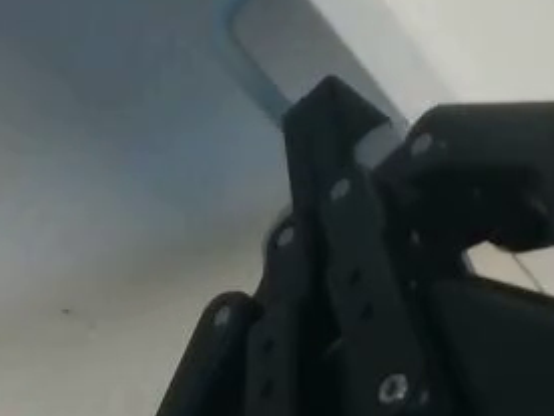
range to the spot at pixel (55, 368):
516 mm
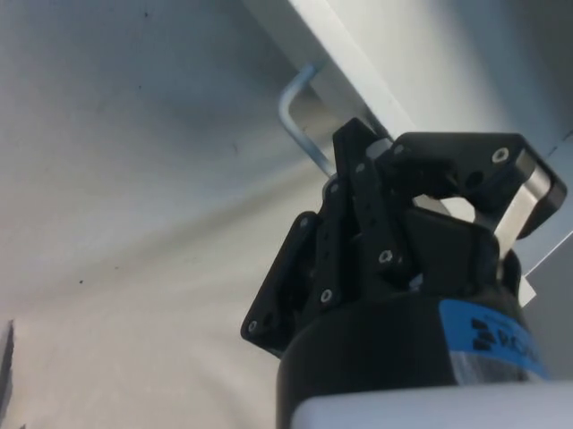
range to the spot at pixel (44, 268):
498 mm
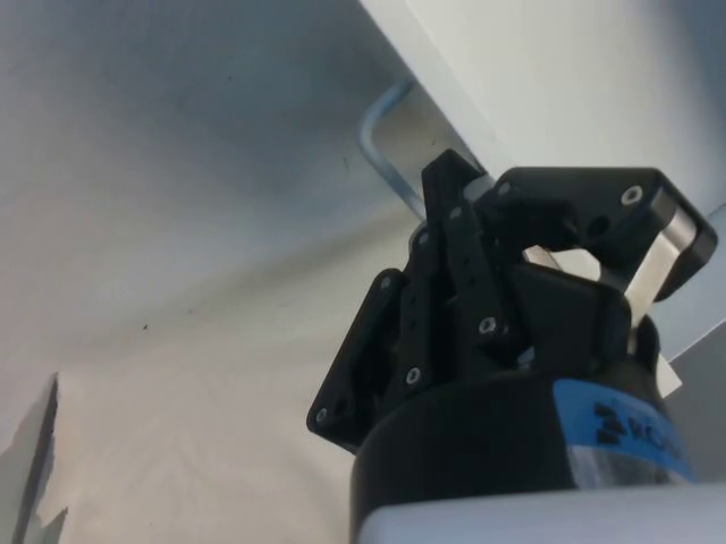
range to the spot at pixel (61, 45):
426 mm
